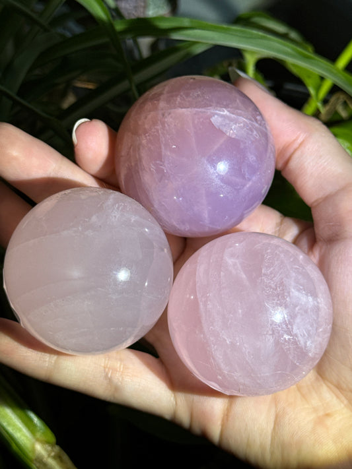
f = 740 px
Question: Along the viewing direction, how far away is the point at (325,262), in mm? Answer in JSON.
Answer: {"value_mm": 263}

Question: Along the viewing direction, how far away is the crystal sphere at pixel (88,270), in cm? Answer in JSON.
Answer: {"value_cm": 22.5}

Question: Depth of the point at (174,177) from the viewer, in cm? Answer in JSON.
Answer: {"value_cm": 24.4}

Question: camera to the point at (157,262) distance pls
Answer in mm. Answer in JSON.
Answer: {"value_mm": 235}

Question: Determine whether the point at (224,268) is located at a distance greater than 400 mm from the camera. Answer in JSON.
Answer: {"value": false}

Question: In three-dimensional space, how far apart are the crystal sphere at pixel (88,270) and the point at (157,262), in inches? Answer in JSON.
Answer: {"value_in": 0.9}

